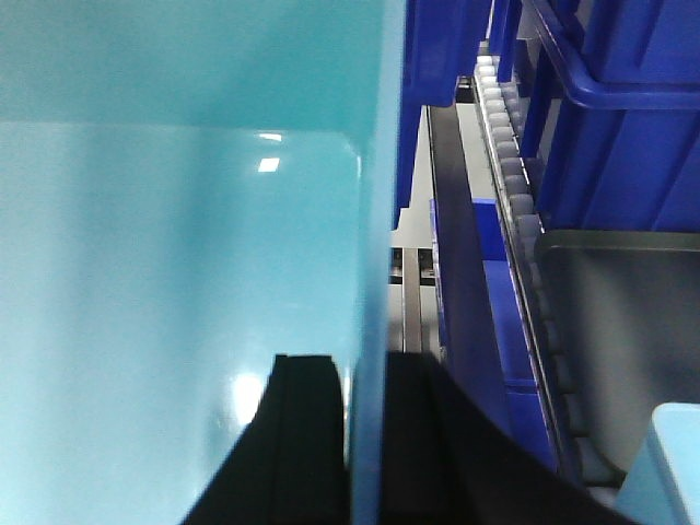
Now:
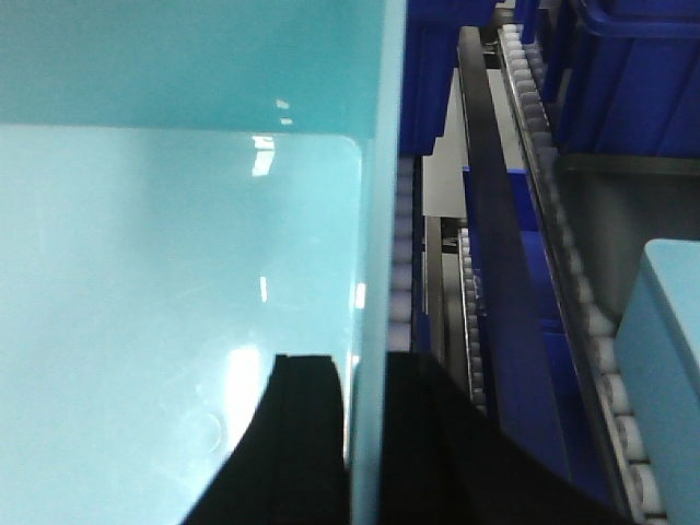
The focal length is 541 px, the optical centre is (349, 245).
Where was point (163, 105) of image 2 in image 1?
[159, 103]
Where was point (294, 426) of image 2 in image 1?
on the gripper
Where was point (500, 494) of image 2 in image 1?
on the gripper
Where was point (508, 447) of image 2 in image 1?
on the gripper
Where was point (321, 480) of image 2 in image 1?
on the gripper
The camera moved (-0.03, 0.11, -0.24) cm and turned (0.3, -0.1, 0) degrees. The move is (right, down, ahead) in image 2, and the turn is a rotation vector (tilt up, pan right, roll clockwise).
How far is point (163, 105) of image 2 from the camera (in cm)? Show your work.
Match in image 1: (159, 103)
Lens distortion: small
Without the rotation = (159, 103) rotated by (-0.3, 0.1, 0) degrees = (160, 106)
Shift in x = 160 − 163 = -3 px, too small to triangulate
Estimated depth ≈ 23.5 cm
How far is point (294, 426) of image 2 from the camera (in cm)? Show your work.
Match in image 1: it moves with the camera, so can't triangulate
Estimated depth ≈ 8.8 cm
